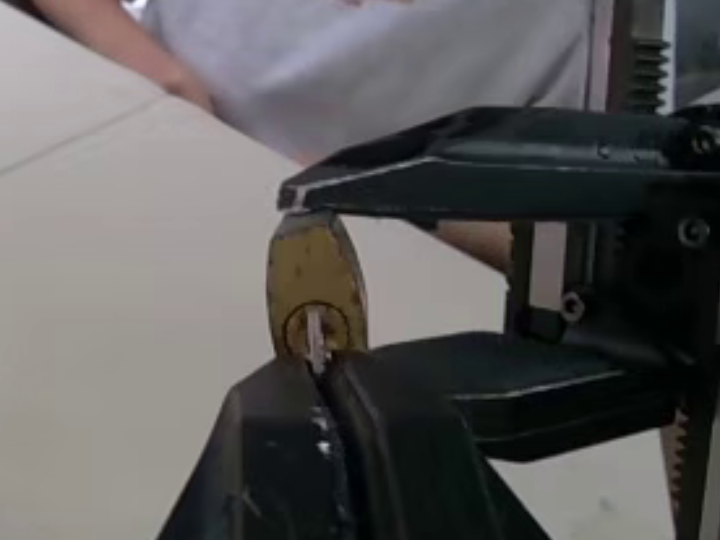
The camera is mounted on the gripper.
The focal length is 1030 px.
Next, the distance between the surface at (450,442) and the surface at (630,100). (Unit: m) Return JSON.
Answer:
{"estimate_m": 0.107}
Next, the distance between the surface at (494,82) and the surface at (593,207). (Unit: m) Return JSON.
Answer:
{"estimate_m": 0.732}
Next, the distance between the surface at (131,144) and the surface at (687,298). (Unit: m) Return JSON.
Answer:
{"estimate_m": 0.443}
